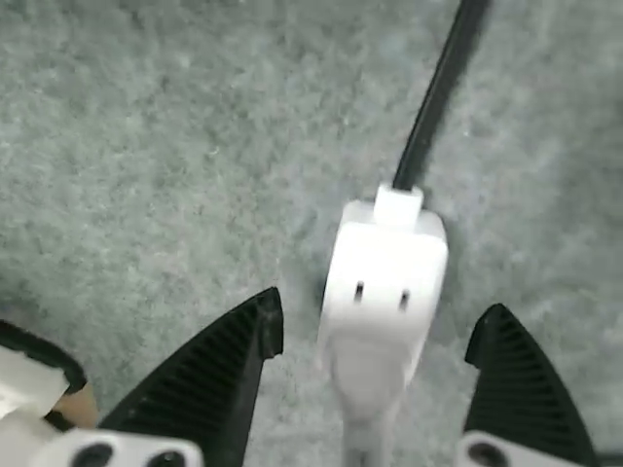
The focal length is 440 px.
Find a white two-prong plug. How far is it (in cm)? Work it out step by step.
Pixel: (390, 250)
Edges: (324, 300), (430, 322)
Size in pixels = √((430 − 324)² + (322 − 300)²) = 108 px
Real size ≈ 3.1 cm
Depth = focal length × real size ÷ size in pixels = 440 × 3.1 ÷ 108 = 12.6 cm
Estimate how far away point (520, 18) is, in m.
0.106
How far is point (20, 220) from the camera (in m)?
0.146
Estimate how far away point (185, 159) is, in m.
0.131
